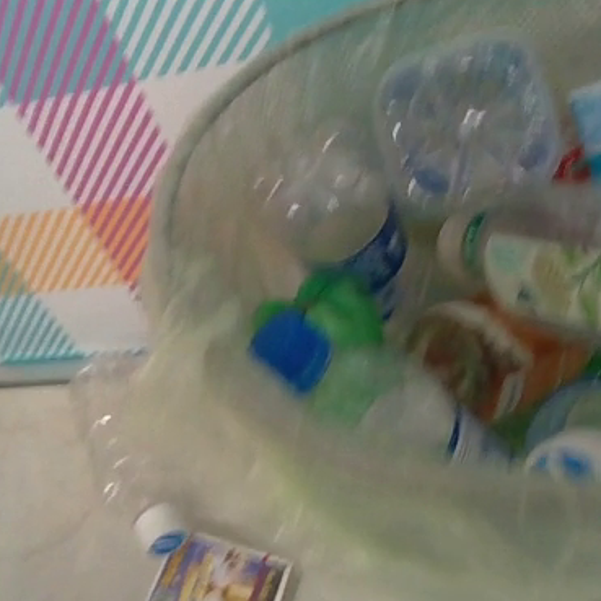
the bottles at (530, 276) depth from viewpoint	9.8 inches.
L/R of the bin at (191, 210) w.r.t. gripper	Left.
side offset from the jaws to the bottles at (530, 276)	3.8 inches to the right.
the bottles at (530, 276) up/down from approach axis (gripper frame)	1.5 inches down.
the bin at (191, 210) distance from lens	10.0 inches.
